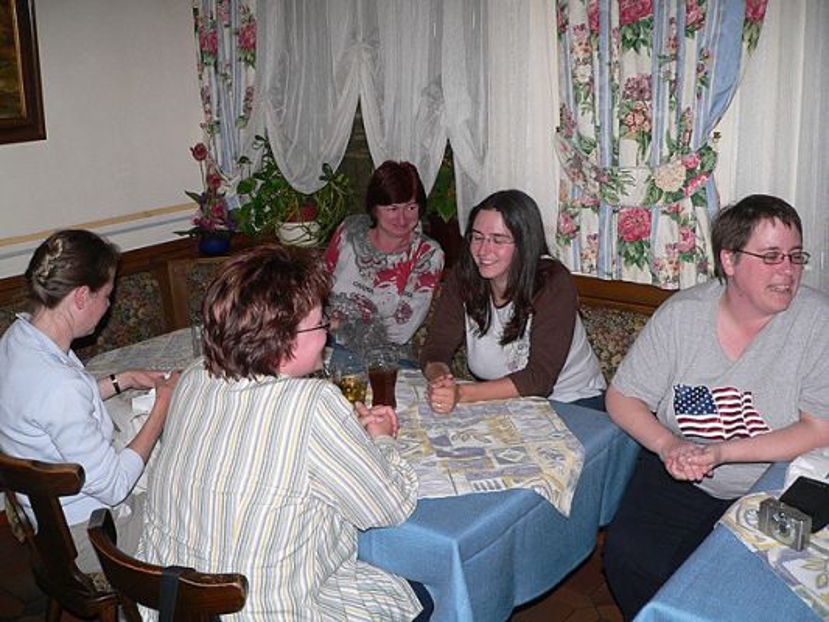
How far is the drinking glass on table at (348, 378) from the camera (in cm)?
220.9
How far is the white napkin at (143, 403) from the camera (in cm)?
221.1
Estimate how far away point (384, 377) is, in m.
2.17
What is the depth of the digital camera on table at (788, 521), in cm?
151.5
